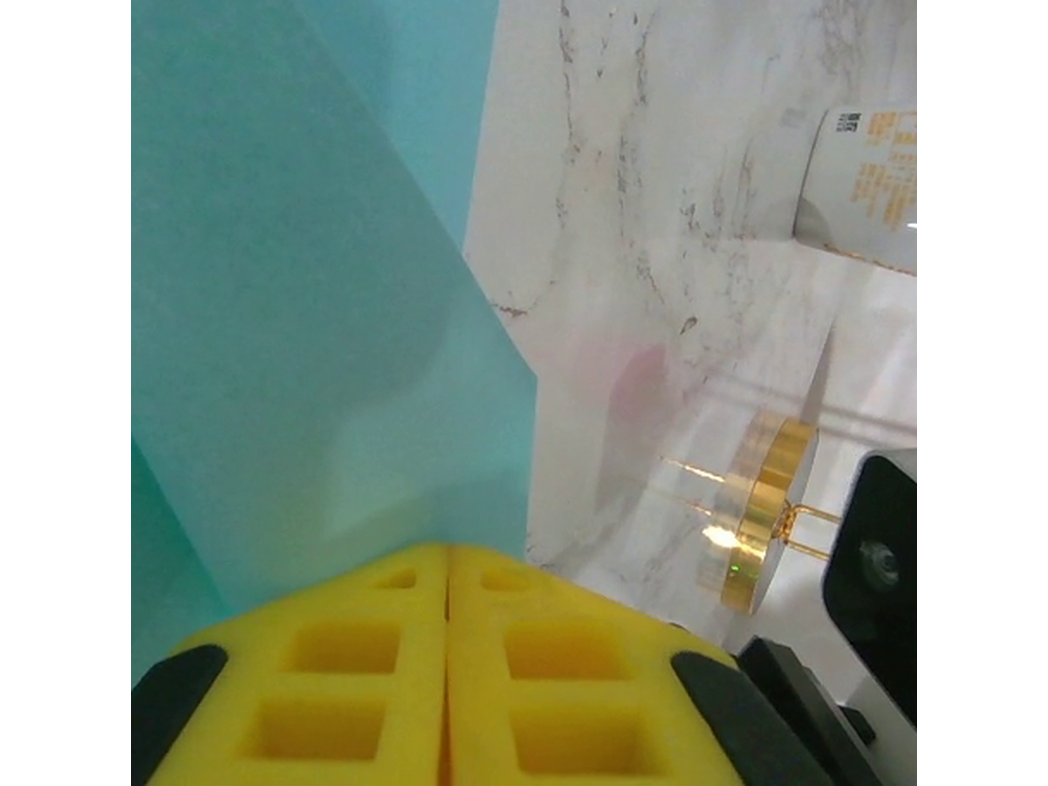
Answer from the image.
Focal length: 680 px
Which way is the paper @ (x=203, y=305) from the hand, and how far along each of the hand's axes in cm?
2 cm to the left, 5 cm up and 1 cm back, relative to the hand.
